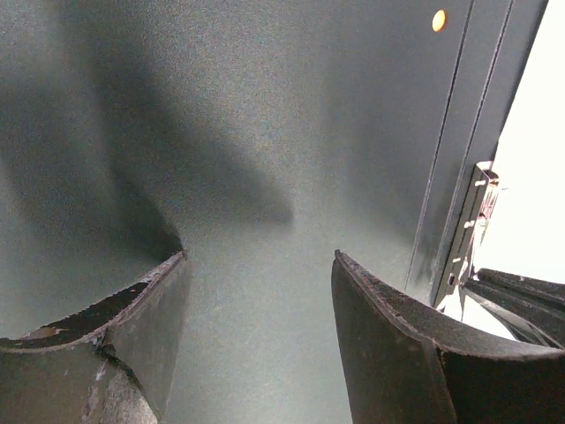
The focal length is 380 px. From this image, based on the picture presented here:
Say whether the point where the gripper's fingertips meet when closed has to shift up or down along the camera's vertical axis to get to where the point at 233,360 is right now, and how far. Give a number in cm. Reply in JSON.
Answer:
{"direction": "down", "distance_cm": 5.4}

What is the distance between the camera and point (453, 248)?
8.80 inches

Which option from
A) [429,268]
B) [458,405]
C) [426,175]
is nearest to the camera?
[458,405]

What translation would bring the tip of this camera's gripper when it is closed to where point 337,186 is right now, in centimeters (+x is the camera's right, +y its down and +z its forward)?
(3.3, -3.0, 1.7)

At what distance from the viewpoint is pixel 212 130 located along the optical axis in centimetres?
13.1

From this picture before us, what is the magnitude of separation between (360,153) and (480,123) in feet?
0.23

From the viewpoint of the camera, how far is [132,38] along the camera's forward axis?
0.356 ft

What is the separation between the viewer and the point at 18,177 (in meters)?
0.11

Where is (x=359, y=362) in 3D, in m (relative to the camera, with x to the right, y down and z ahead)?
(0.021, 0.042, 0.107)

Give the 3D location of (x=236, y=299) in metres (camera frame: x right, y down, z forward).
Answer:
(-0.021, 0.039, 0.169)

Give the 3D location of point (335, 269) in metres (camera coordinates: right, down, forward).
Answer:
(0.019, 0.021, 0.138)

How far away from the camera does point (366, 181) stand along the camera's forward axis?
17.2 cm

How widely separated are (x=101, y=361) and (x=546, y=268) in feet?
1.03

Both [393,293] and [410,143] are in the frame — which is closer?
[393,293]

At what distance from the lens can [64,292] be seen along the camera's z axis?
133mm

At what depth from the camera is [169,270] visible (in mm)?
117

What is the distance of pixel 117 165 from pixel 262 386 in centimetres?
14.4

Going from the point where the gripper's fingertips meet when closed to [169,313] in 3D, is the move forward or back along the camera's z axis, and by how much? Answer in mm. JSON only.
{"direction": "back", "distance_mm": 36}

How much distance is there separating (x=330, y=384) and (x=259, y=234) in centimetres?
12.7

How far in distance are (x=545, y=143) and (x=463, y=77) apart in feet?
0.26

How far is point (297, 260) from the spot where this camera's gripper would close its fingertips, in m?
0.03

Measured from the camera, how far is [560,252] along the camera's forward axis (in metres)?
0.28

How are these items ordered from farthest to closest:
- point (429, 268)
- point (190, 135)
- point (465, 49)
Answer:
point (429, 268)
point (465, 49)
point (190, 135)

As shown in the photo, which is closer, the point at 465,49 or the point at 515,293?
the point at 465,49

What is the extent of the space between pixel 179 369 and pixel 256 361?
0.04 metres

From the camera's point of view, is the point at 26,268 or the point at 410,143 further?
the point at 410,143

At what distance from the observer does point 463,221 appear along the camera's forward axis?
21.4cm
